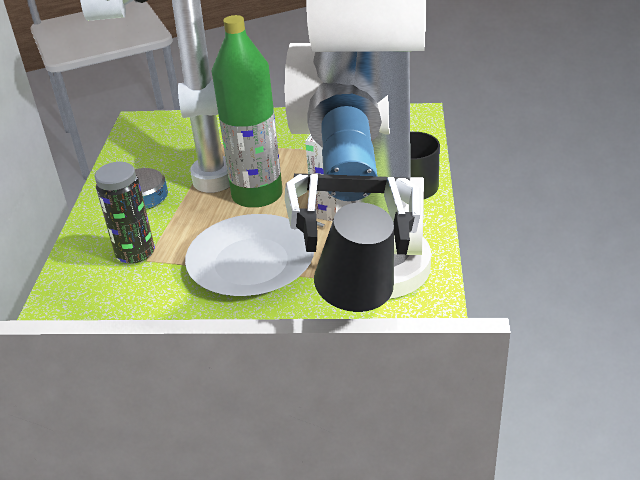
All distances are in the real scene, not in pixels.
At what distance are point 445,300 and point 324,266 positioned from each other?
427 millimetres

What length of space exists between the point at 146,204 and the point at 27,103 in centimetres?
44.8

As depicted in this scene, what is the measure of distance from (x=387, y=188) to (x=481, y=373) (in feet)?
0.69

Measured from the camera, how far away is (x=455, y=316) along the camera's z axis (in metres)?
1.14

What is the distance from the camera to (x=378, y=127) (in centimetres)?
93.6

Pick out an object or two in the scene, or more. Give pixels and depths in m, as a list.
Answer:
- bottle (246,118): 1.265 m
- cup (357,259): 0.749 m

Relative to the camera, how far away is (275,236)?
50.86 inches

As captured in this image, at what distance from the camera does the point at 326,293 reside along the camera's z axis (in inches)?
31.00

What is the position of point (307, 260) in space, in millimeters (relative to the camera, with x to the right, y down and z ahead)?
(-19, 30, 1222)

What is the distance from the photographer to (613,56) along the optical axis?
11.528ft

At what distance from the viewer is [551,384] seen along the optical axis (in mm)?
2113

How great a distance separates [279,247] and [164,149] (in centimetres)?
39.2

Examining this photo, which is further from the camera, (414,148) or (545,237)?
(545,237)

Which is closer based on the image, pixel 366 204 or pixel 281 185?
pixel 366 204

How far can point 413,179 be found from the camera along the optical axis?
44.93 inches

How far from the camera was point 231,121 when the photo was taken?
4.177 feet

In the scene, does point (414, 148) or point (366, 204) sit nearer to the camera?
point (366, 204)

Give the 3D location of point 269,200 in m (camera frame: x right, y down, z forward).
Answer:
(-0.084, -0.066, 1.369)
